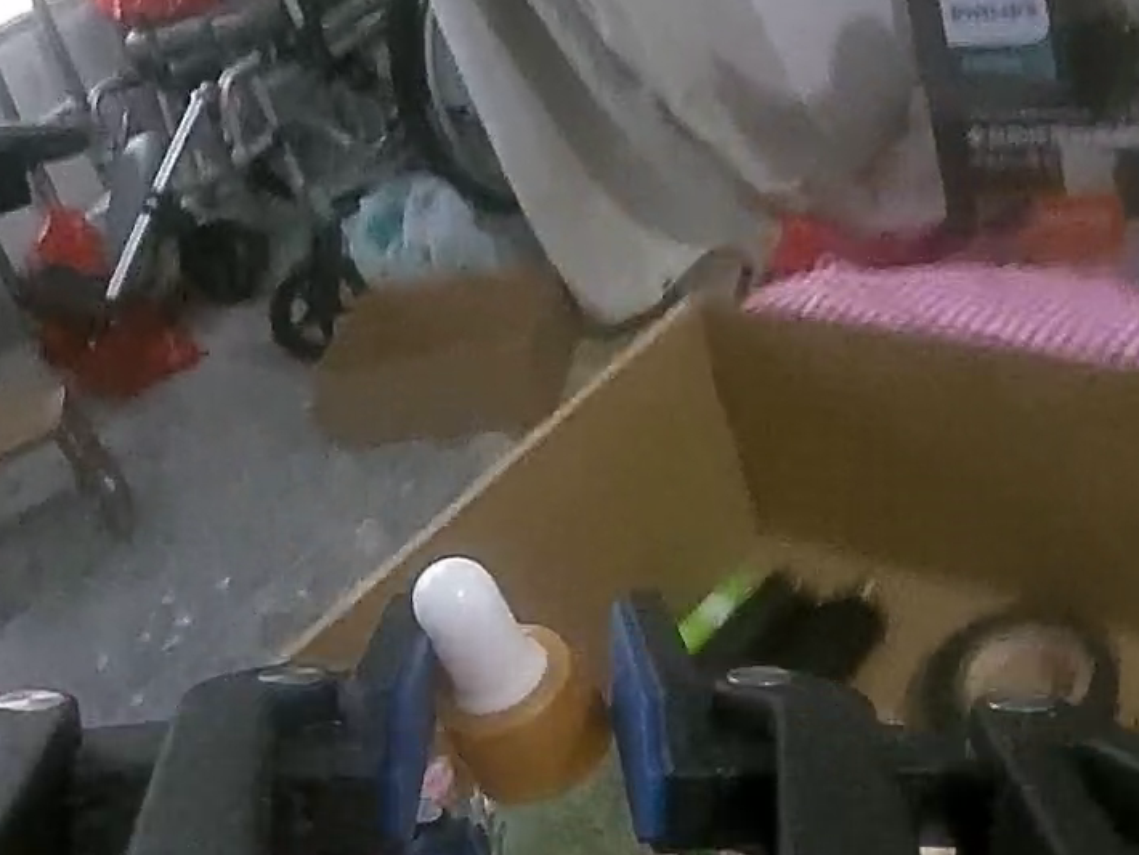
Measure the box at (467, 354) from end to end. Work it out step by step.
Real size: about 33.3 cm
Edges: (316, 372), (574, 343)
Apparent size = sqrt((574 - 316)^2 + (372 - 343)^2) = 260 px
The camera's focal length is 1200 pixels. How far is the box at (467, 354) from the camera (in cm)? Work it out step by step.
Depth = focal length * real size / apparent size = 1200 * 33.3 / 260 = 153.7 cm
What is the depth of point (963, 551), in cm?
40.1
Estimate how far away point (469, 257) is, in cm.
161.5
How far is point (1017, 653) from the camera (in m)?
0.363
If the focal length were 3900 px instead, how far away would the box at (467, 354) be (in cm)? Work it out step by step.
Depth = focal length * real size / apparent size = 3900 * 33.3 / 260 = 499.5 cm
